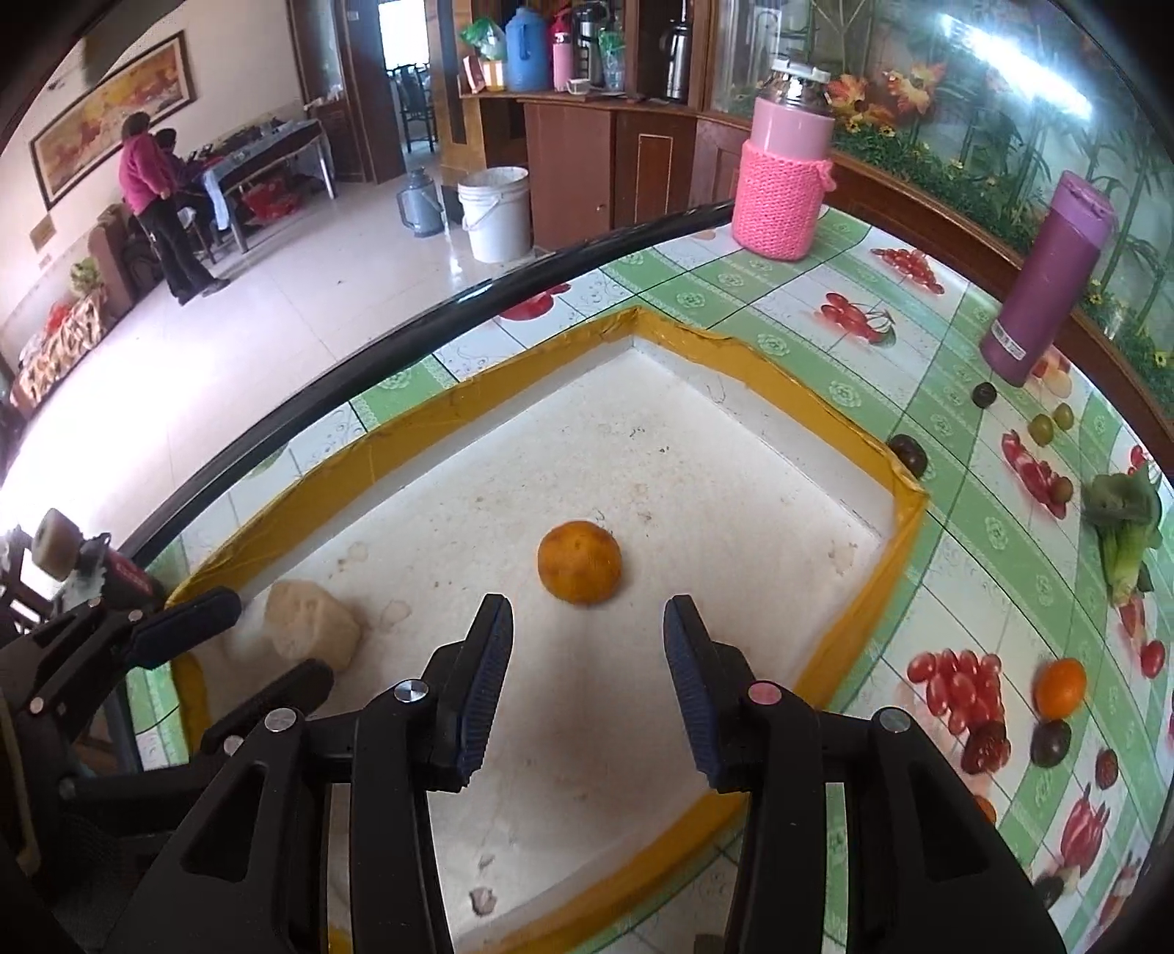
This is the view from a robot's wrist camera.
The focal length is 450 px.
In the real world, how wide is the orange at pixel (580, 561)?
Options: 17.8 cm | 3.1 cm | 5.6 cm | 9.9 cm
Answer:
3.1 cm
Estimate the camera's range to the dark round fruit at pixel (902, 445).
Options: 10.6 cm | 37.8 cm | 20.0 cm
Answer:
20.0 cm
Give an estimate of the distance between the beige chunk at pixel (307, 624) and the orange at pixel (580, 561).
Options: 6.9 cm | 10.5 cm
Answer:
10.5 cm
